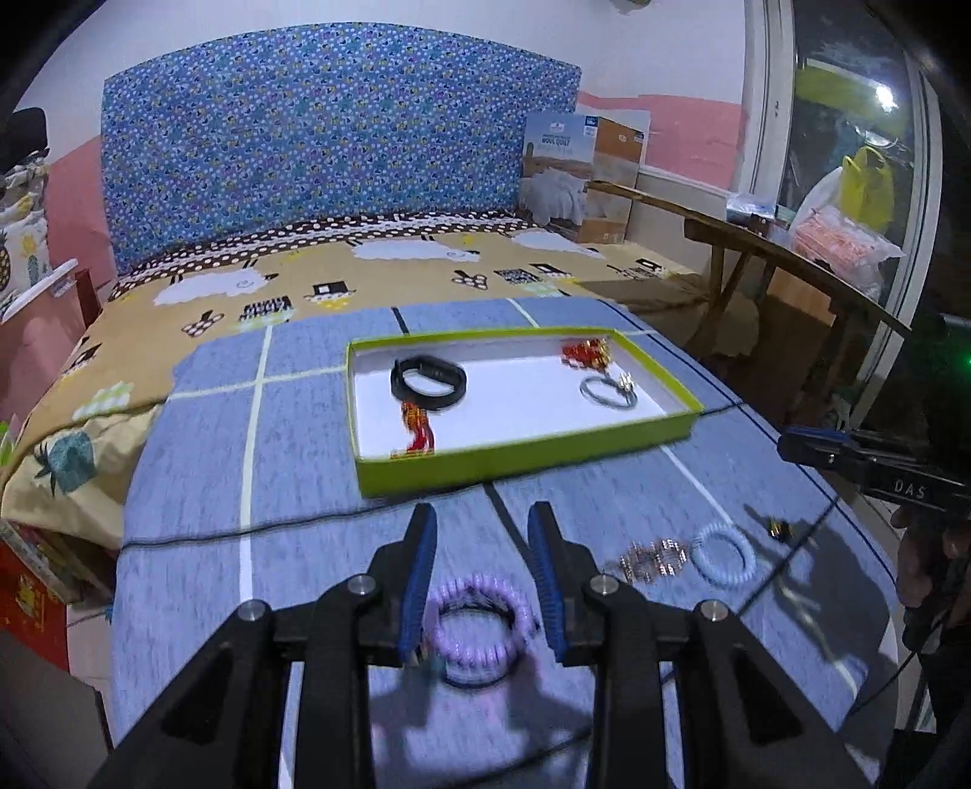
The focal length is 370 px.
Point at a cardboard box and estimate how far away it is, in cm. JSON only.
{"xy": [568, 152], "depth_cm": 110.3}
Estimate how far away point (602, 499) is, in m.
0.238
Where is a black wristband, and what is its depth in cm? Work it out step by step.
Position in the image: (433, 368)
Opposite edges: (391, 370), (464, 395)
Span in the image = √((464 − 391)² + (395 − 370)²) = 77 px
True span ≈ 6.4 cm
Distance = focal length × true span ÷ span in the image = 370 × 6.4 ÷ 77 = 30.8 cm
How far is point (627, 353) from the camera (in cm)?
37.3
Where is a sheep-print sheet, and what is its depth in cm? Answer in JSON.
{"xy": [524, 264], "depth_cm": 91.7}
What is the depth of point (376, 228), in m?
1.138
